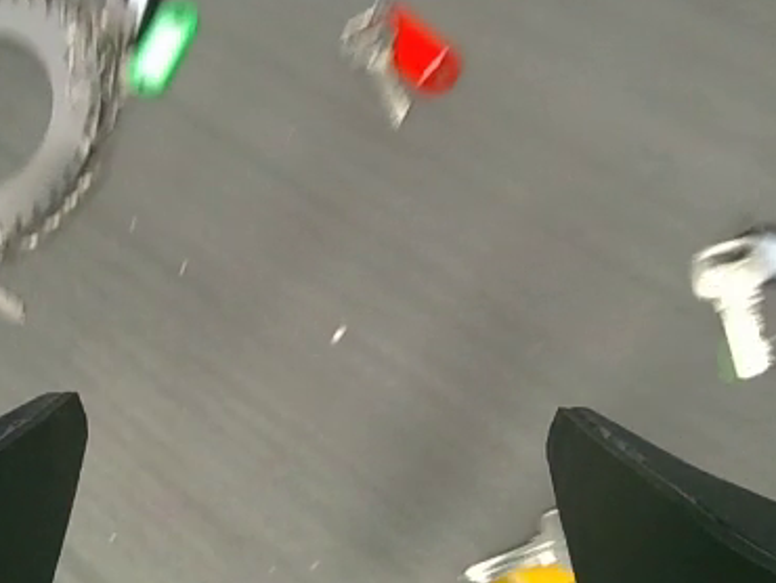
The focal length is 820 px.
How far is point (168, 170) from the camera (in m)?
0.39
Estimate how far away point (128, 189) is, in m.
0.39
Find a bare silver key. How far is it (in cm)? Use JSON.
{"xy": [730, 273], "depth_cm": 31.7}
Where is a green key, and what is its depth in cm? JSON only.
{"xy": [152, 68], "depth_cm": 39.4}
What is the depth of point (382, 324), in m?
0.35
